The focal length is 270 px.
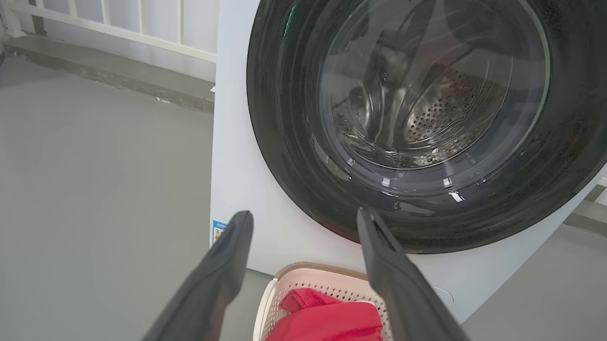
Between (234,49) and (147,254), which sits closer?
(234,49)

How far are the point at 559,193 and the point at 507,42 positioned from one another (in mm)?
198

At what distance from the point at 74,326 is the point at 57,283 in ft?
0.279

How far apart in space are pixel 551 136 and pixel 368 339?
13.84 inches

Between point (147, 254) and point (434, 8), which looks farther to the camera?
point (147, 254)

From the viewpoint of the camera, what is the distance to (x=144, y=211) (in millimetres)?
585

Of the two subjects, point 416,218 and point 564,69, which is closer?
point 564,69

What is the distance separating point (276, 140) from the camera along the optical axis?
367mm

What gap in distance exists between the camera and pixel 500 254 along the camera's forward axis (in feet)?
1.417

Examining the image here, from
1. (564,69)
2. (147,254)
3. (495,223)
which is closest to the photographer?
(564,69)

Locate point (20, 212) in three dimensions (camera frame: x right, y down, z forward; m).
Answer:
(-0.537, 0.079, 0.503)

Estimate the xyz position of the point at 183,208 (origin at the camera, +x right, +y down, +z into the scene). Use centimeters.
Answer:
(-27.1, 8.6, 62.0)

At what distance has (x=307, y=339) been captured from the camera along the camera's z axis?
350mm

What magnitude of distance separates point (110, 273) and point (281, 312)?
0.980 feet

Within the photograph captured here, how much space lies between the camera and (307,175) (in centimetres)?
39.6

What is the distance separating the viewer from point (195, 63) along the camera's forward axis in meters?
1.019

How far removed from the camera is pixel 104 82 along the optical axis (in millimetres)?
996

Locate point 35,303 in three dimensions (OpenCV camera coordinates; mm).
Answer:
(-400, 198, 393)

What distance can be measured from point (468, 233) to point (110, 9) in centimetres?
128.3

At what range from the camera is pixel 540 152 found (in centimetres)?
31.0

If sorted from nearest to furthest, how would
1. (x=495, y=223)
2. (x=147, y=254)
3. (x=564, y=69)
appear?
(x=564, y=69) < (x=495, y=223) < (x=147, y=254)

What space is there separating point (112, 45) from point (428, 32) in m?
1.200

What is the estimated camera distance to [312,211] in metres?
0.422
